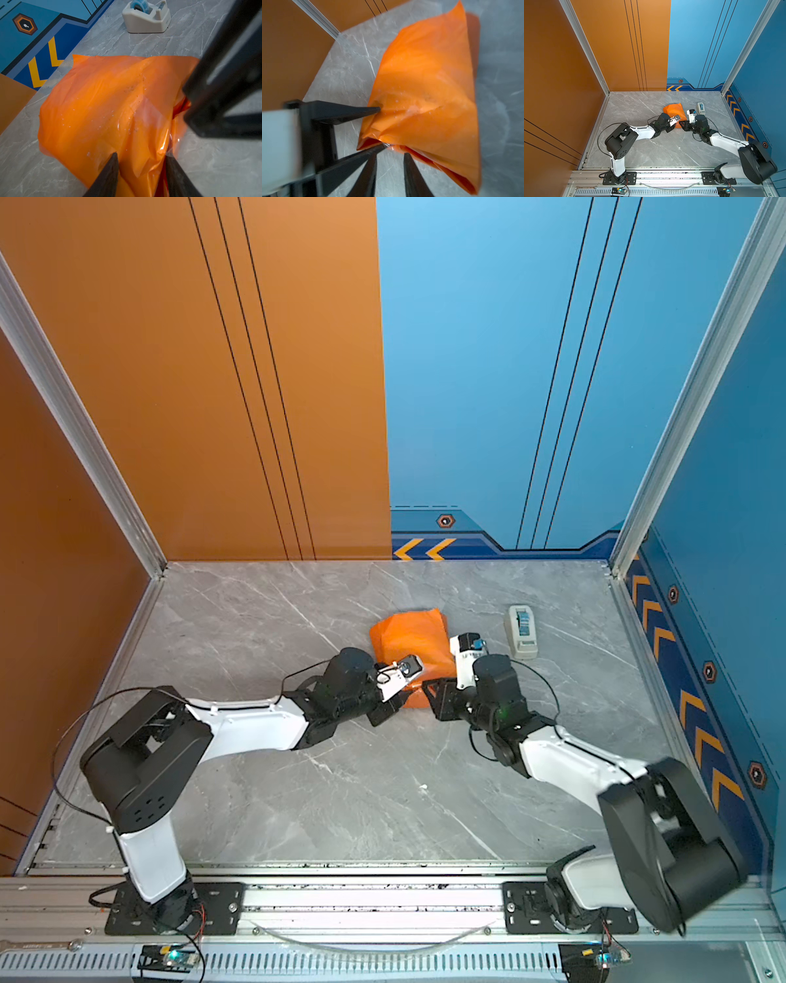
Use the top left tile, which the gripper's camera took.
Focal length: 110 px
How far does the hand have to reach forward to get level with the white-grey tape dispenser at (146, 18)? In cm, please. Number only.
25.0
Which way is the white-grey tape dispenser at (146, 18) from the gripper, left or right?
right
